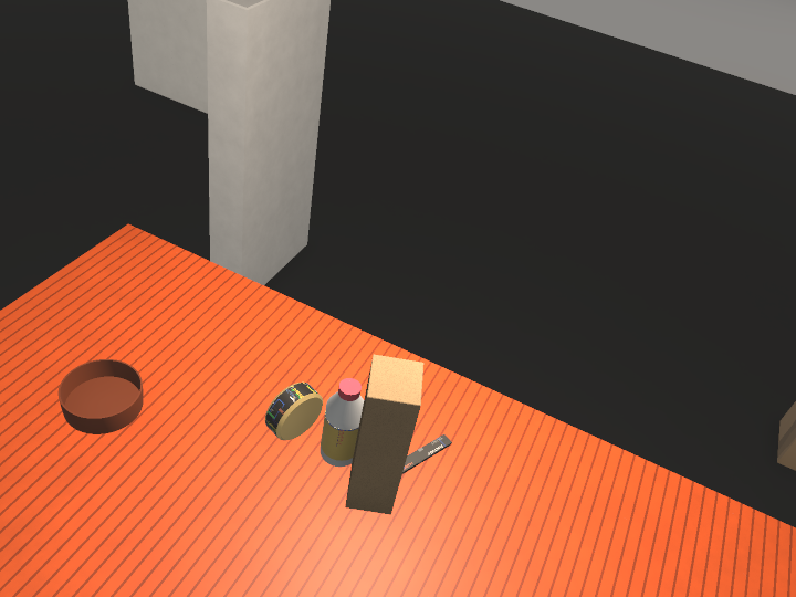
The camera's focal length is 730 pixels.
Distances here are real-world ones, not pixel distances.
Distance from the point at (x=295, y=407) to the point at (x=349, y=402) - 9 cm
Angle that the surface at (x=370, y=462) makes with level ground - 90 deg
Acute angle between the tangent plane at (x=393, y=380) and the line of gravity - 90 deg
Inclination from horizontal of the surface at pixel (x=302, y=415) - 90 deg
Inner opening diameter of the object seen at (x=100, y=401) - 11 cm
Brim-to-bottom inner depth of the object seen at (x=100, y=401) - 3 cm
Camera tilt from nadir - 49 deg
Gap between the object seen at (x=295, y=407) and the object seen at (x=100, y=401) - 18 cm
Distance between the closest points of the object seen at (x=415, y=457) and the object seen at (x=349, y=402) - 5 cm
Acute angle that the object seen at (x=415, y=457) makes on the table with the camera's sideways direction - 39 deg
